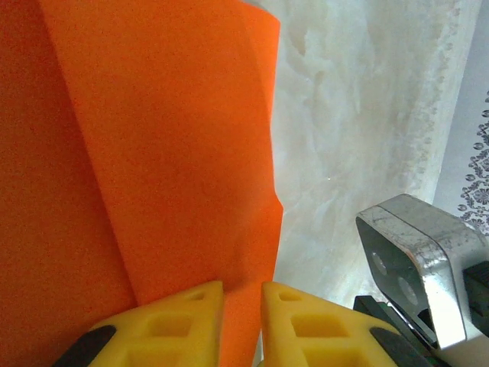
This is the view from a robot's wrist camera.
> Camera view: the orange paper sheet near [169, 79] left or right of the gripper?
Left
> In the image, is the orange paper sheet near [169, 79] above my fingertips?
Yes
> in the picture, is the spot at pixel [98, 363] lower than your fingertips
Yes
